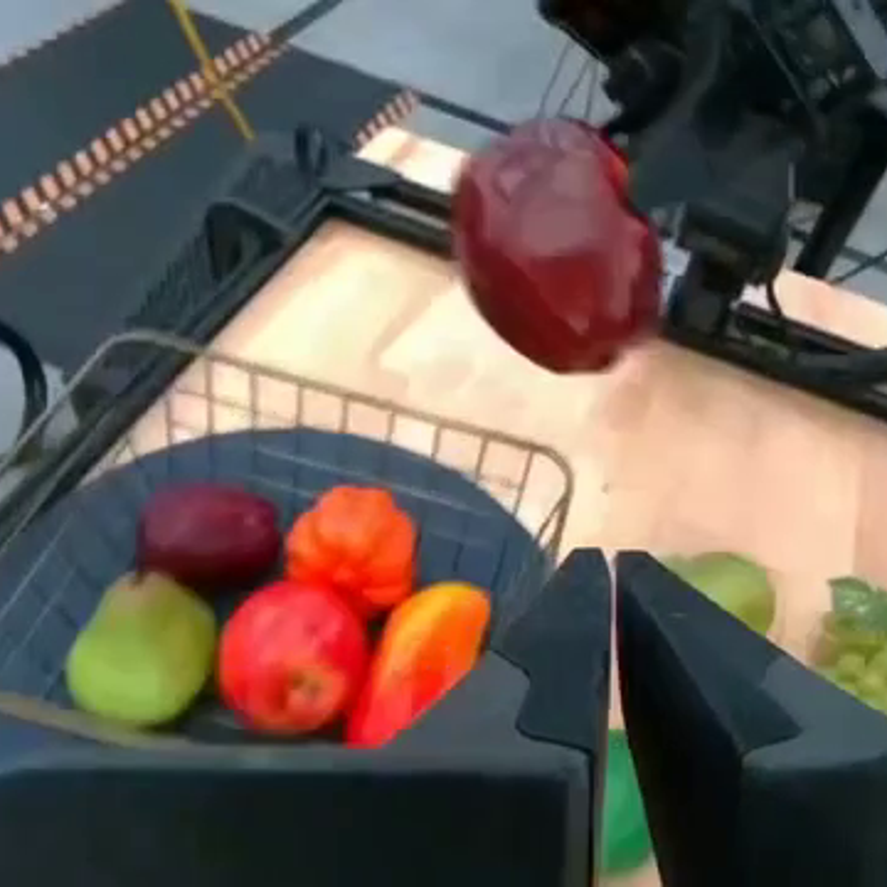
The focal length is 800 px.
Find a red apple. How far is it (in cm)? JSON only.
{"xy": [289, 664], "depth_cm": 41.0}
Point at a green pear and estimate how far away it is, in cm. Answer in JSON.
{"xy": [144, 646], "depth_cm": 40.6}
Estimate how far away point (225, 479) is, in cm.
55.5
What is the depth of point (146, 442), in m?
0.56
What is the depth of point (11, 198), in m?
1.92
